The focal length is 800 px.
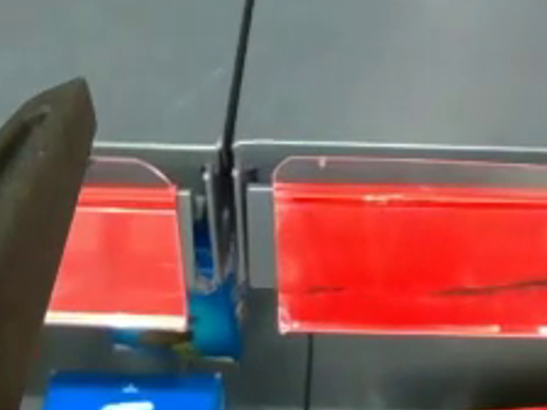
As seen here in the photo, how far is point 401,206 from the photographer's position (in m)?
0.20

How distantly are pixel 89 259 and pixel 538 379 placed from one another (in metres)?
0.47

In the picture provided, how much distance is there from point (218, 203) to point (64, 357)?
16.80 inches

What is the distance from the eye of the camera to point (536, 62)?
0.716 ft

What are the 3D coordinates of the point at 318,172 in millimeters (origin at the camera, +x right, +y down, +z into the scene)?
(11, -8, 195)

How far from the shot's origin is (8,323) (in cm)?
9.5

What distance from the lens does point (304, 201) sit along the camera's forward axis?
0.20m

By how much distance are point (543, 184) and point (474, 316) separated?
4.0 centimetres

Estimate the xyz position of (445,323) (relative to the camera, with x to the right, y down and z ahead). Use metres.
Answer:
(0.046, 0.031, 0.212)

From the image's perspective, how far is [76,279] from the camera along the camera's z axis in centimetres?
21.7

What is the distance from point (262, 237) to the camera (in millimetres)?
208

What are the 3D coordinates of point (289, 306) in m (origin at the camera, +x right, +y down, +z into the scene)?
(0.004, 0.026, 0.214)

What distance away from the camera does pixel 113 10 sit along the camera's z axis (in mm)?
240

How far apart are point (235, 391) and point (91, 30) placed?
431 mm

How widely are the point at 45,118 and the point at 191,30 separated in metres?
0.13

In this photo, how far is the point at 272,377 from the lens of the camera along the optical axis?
625mm

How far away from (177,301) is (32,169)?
0.396 feet

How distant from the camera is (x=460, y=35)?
226 mm
